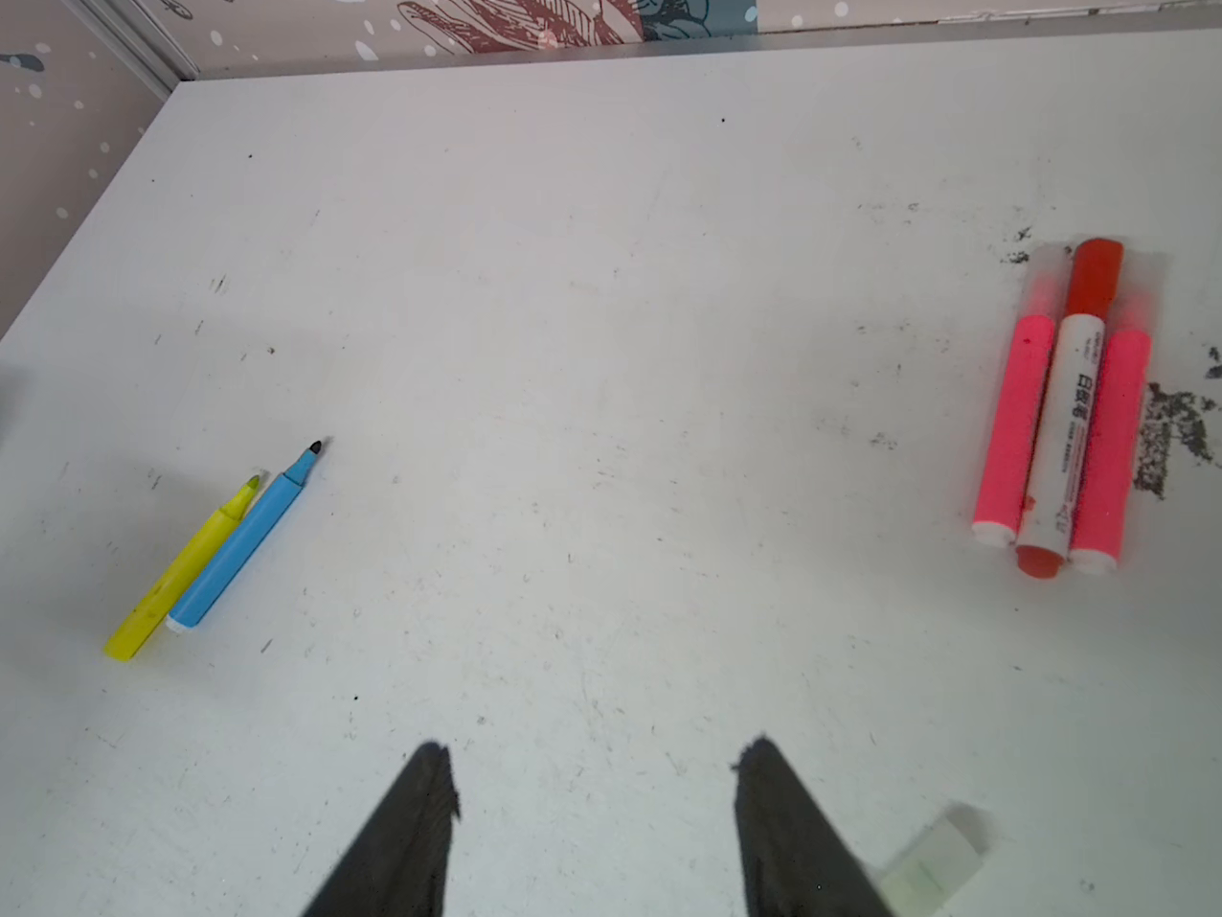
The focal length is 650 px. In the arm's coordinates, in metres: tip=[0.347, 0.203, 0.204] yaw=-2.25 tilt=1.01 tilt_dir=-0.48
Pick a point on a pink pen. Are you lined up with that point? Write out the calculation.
Pink pen: at (1034, 333)
Spot straight below the gripper: (735, 783)
Offset right in the picture ≈ 0.147 m
Offset up in the picture ≈ 0.157 m
Picture right, in the arm's axes = (cos(yaw), sin(yaw)) = (cos(-2.25), sin(-2.25)) = (-0.628, -0.778)
Picture up, in the arm's axes = (-sin(yaw), cos(yaw)) = (0.778, -0.628)
Move = offset right * picture right + offset up * picture up = 0.147 * (-0.628, -0.778) + 0.157 * (0.778, -0.628) = (0.030, -0.213) m
Target = tip + move = (0.347, 0.203) + (0.030, -0.213) = (0.377, -0.010) m
Distance to move = sqrt(0.030^2 + (-0.213)^2) = 0.215 m
Lined up (within 0.02 m)? 0.215 >= 0.02, so no
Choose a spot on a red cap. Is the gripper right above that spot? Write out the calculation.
Red cap: at (1098, 254)
Spot straight below the gripper: (735, 783)
Offset right in the picture ≈ 0.180 m
Offset up in the picture ≈ 0.186 m
Picture right, in the arm's axes = (cos(yaw), sin(yaw)) = (cos(-2.25), sin(-2.25)) = (-0.628, -0.778)
Picture up, in the arm's axes = (-sin(yaw), cos(yaw)) = (0.778, -0.628)
Move = offset right * picture right + offset up * picture up = 0.180 * (-0.628, -0.778) + 0.186 * (0.778, -0.628) = (0.032, -0.257) m
Target = tip + move = (0.347, 0.203) + (0.032, -0.257) = (0.379, -0.054) m
Distance to move = sqrt(0.032^2 + (-0.257)^2) = 0.259 m
Lined up (within 0.02 m)? 0.259 >= 0.02, so no
